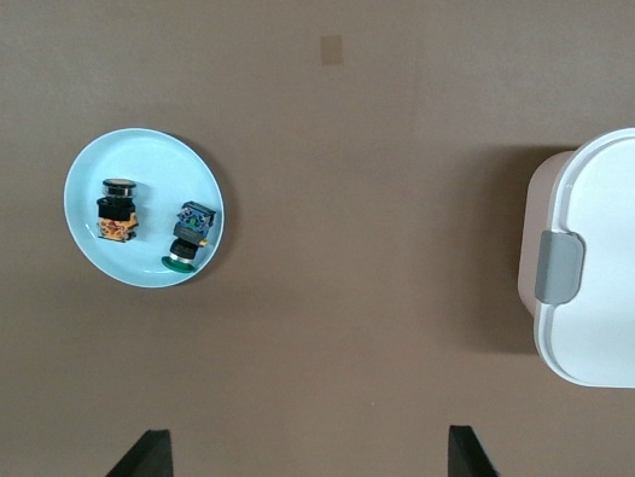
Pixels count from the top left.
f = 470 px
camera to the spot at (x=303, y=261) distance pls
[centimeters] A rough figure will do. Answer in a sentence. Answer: The spot at (x=303, y=261) is at a depth of 57cm.
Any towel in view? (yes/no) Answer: no
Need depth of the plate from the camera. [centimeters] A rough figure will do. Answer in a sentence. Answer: Seen from the camera, the plate lies at a depth of 55cm.
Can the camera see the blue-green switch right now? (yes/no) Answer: yes
